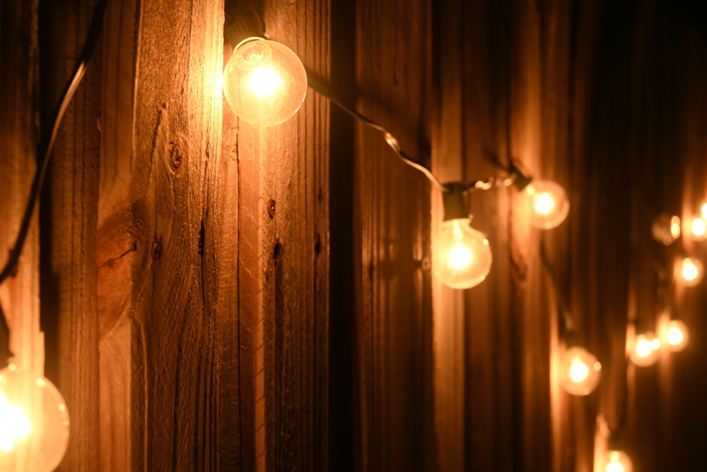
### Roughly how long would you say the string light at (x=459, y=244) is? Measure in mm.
68 mm.

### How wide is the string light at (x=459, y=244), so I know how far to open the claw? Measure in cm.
3.6 cm.

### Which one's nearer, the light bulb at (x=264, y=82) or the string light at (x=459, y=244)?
The light bulb.

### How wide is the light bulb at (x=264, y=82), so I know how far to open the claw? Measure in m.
0.041 m.

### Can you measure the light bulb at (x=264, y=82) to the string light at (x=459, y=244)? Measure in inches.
6.9 in.

